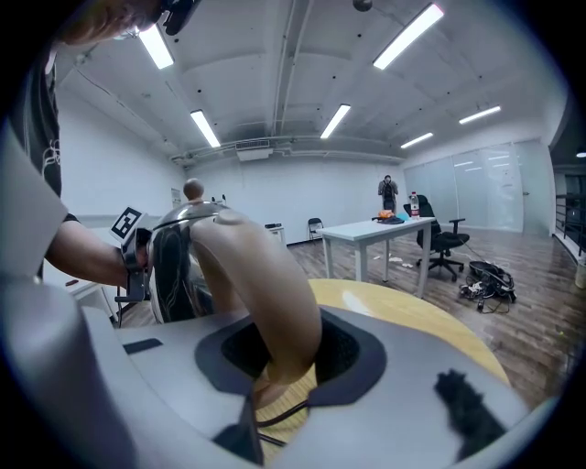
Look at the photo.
| lens-to-point at 331,153 distance | 3.89 metres |
| measured distance the point at 374,141 to the point at 331,153 | 1.62 metres |
| 3D dist the point at 322,121 to the point at 329,287 | 4.62 metres |
| measured depth of the point at 322,121 | 3.35 metres |
| the point at 329,287 observed depth | 0.37 metres |
| the point at 374,141 camera range | 3.76 metres |
| closer one (the point at 400,200, the point at 263,190) | the point at 263,190 |
| the point at 271,173 range from camera | 3.99 metres |
